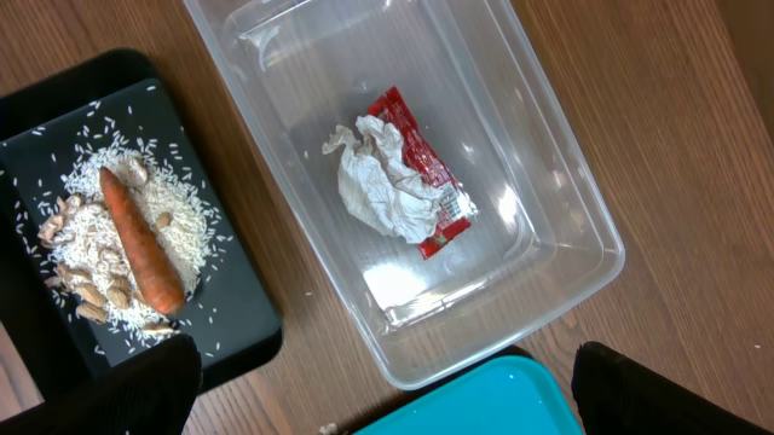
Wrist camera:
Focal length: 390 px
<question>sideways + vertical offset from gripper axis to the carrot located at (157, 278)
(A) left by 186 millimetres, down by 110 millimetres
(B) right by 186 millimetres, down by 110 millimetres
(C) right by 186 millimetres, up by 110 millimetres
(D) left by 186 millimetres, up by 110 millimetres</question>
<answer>(A) left by 186 millimetres, down by 110 millimetres</answer>
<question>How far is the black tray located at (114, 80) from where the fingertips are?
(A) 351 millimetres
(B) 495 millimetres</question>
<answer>(A) 351 millimetres</answer>
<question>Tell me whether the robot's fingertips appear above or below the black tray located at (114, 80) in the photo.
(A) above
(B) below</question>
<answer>(B) below</answer>
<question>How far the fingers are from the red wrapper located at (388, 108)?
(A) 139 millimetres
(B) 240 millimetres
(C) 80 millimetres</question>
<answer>(B) 240 millimetres</answer>
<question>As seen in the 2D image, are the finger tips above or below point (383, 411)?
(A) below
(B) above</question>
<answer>(B) above</answer>
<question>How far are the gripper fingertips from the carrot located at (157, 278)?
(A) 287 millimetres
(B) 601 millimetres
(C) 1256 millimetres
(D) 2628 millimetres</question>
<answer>(A) 287 millimetres</answer>
